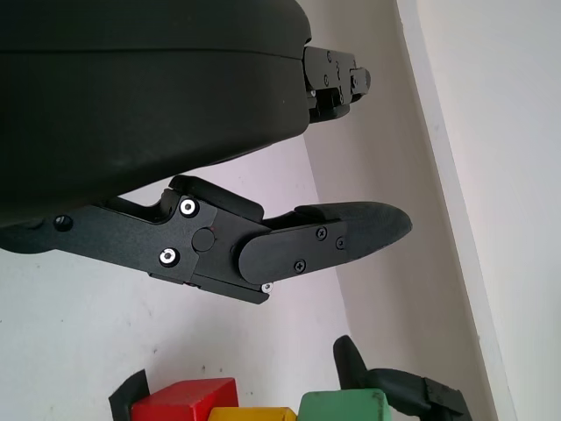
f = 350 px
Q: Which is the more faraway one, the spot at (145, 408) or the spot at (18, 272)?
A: I think the spot at (145, 408).
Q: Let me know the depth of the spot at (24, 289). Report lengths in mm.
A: Depth: 126 mm.
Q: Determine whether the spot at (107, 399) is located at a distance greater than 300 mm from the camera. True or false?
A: false
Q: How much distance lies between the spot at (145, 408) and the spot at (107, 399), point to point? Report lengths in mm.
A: Just about 16 mm.
